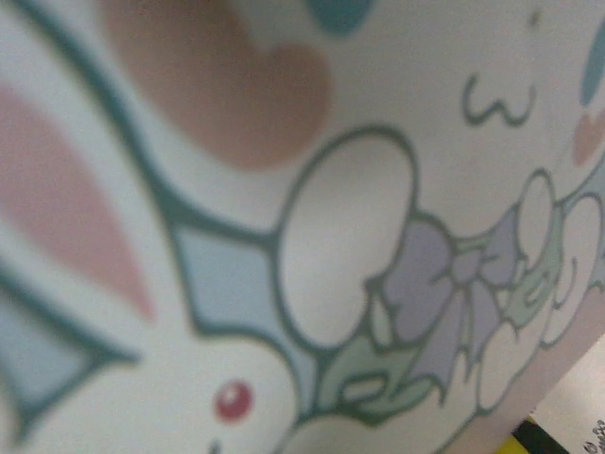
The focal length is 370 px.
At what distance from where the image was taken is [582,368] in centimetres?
52.5

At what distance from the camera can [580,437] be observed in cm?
50.3

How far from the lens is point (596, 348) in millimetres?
527

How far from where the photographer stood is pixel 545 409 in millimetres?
525
